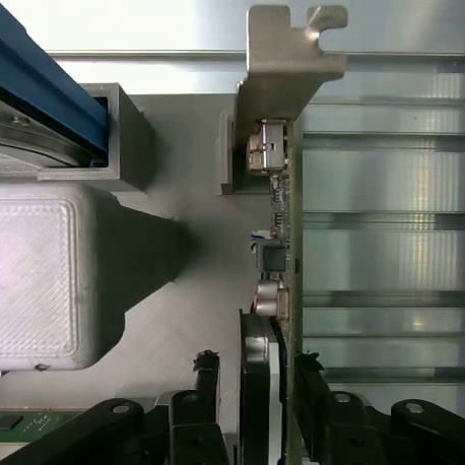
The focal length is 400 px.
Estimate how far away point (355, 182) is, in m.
0.20
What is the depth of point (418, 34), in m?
0.20
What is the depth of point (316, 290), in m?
0.20
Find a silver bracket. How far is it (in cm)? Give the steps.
Position in the image: (289, 66)
Edges: (247, 74), (338, 78)
Apparent size = √((338 - 247)² + (78 - 74)²) = 91 px
Real size ≈ 1.8 cm
Depth = focal length · real size / apparent size = 400 · 1.8 / 91 = 7.9 cm
